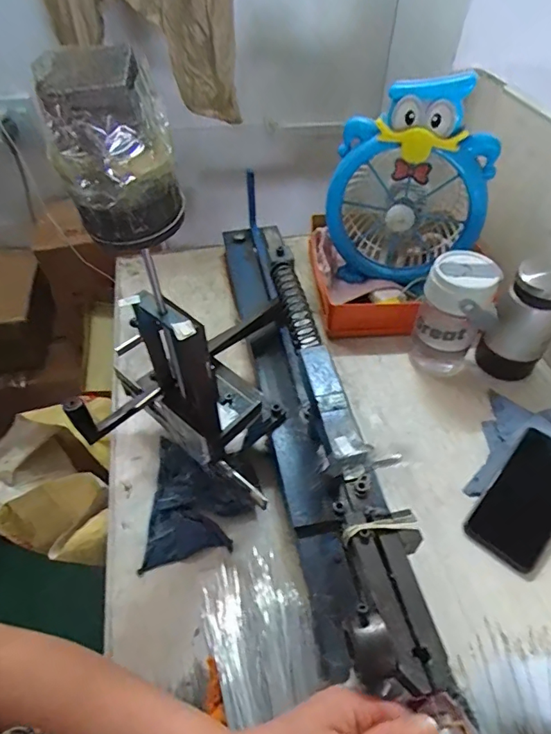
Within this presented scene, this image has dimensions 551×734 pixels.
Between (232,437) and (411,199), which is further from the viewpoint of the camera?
(411,199)

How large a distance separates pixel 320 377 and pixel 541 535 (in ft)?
0.982

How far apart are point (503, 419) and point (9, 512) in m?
0.662

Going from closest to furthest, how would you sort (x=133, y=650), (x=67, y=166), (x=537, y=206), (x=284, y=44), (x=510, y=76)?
(x=67, y=166), (x=133, y=650), (x=537, y=206), (x=510, y=76), (x=284, y=44)

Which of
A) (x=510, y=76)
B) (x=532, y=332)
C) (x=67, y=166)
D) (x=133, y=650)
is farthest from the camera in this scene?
(x=510, y=76)

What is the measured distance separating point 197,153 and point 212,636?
99.1 centimetres

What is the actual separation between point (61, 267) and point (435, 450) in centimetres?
92.8

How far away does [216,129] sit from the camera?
3.395 ft

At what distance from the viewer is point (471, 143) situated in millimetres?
612

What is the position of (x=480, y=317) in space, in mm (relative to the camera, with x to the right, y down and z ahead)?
(253, -62, 563)

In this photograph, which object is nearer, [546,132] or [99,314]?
[546,132]

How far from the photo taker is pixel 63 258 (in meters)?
1.044

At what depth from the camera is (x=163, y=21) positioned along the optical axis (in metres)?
0.695

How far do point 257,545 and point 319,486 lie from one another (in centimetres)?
9.6

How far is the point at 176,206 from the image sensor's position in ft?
0.861

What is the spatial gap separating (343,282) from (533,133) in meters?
0.338

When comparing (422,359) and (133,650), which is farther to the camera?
(422,359)

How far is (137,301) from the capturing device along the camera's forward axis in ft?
1.153

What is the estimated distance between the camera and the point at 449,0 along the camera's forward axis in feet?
3.137

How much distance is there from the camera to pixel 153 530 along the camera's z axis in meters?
0.504

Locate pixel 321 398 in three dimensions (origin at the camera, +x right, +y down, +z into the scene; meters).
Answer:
(0.042, 0.028, 0.416)

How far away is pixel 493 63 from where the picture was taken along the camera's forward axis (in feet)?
2.464

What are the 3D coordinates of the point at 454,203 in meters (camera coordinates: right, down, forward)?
(0.301, -0.277, 0.767)
